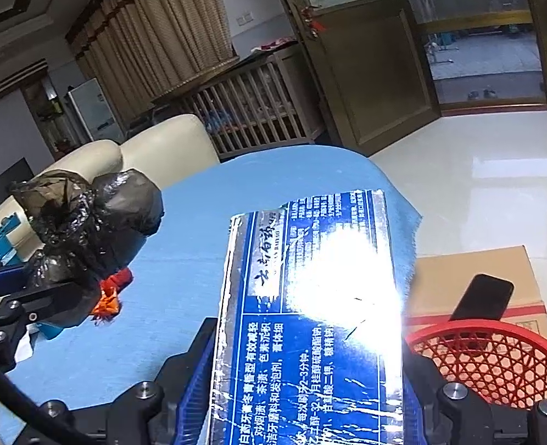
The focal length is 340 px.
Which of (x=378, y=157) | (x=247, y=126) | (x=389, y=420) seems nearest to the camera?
(x=389, y=420)

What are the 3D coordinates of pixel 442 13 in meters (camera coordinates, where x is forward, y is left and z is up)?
(2.012, -1.274, 1.645)

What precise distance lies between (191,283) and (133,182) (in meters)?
0.34

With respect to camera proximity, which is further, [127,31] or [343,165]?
[127,31]

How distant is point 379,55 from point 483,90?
111.6 cm

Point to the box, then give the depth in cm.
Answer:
[311,320], 9.1 cm

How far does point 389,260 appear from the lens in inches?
3.78

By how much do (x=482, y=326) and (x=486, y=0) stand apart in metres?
2.68

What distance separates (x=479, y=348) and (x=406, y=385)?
0.995 ft

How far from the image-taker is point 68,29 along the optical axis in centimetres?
381.3

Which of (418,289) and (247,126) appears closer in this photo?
(418,289)

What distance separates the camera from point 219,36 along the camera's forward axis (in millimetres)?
2953

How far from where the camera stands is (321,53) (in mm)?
1850

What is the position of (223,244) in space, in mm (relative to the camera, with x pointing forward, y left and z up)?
(568, 84, -37)

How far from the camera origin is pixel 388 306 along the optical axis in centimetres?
8.8

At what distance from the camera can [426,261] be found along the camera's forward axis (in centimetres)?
57.6

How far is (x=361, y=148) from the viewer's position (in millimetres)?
2155

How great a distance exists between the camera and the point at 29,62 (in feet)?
11.63
